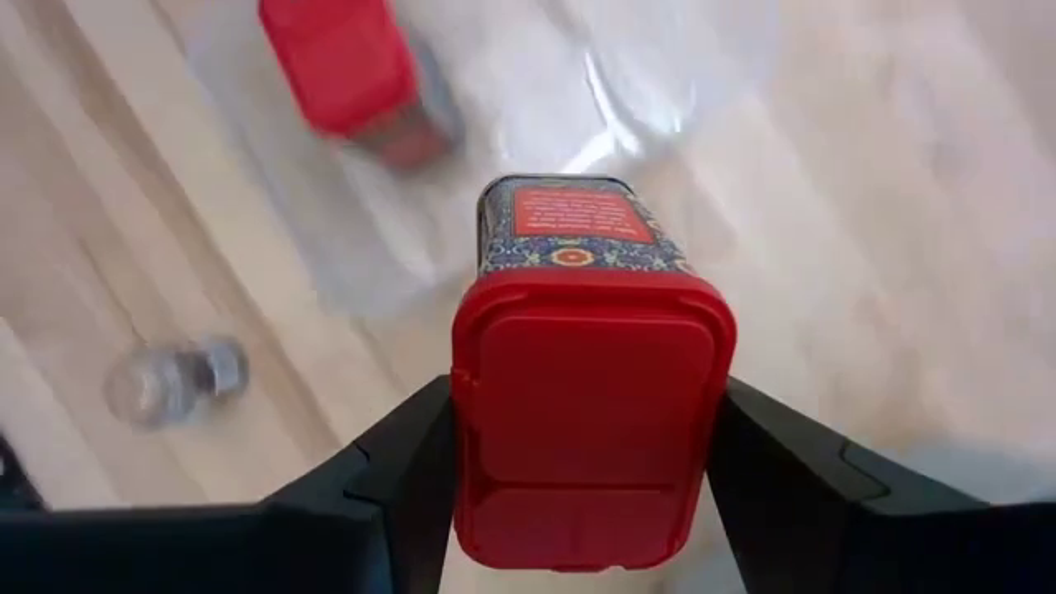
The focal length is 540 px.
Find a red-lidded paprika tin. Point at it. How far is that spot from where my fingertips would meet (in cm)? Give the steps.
Where the fingertips would meet: at (580, 388), depth ≈ 10.9 cm
Red-lidded paprika tin: at (596, 330), depth ≈ 8.2 cm
Forward = object depth − fingertip depth = 8.2 − 10.9 = -2.7 cm
Right of the fingertips ≈ 0.0 cm
Down from the fingertips ≈ -1.3 cm
Total distance = √(forward² + right² + down²) = √((-2.7)² + 0.0² + (-1.3)²) = 3.0 cm
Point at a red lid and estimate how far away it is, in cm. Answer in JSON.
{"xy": [339, 42], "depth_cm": 19.5}
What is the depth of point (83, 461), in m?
0.316
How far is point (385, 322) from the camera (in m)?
0.290
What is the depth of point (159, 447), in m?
0.310
